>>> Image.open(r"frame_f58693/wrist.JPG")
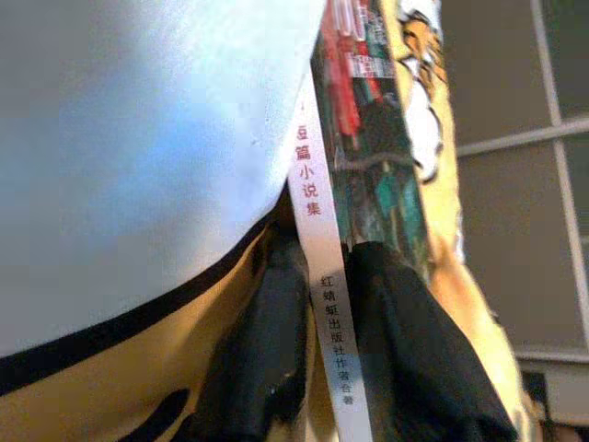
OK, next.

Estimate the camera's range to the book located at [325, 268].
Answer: roughly 8.9 centimeters
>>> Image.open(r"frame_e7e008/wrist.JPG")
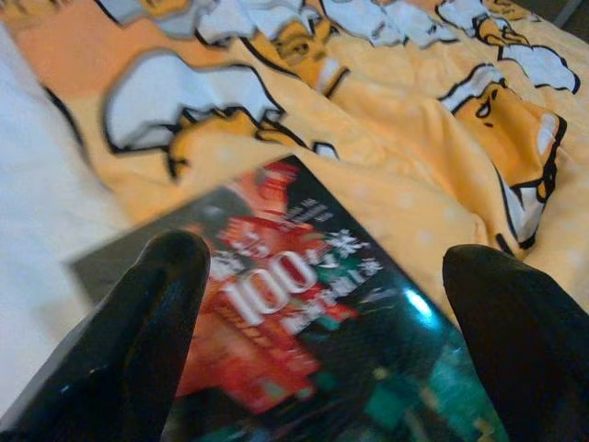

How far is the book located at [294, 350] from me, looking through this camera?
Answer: roughly 16.9 centimeters
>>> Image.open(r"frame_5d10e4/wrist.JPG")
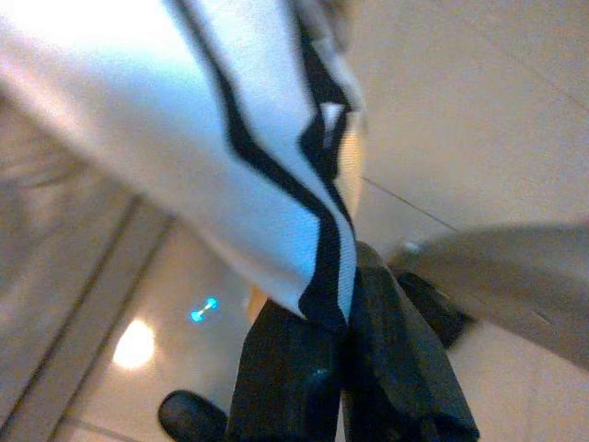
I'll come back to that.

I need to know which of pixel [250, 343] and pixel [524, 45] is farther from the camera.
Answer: pixel [524, 45]
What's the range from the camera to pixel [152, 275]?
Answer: roughly 57.6 centimeters
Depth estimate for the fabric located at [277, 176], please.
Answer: roughly 6.1 centimeters
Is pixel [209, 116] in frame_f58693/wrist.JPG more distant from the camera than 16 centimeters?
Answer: no
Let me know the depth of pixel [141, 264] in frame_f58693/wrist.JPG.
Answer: roughly 7.2 centimeters
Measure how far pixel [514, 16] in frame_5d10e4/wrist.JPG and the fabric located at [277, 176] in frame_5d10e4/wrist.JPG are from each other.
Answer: roughly 118.4 centimeters
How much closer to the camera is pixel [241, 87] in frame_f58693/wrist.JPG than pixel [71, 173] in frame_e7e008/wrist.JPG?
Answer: 15.9 centimeters
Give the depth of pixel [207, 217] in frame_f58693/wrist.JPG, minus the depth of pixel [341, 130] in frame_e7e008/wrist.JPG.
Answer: -22.5 centimeters
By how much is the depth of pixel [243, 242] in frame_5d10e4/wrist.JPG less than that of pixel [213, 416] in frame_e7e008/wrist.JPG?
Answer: 8.6 centimeters
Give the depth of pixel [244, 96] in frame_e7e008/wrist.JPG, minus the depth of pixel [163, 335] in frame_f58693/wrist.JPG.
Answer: 22.6 centimeters
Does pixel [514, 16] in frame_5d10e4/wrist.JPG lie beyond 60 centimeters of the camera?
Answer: yes
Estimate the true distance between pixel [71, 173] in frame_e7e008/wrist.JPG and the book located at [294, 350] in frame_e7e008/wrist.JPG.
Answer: roughly 17.9 centimeters
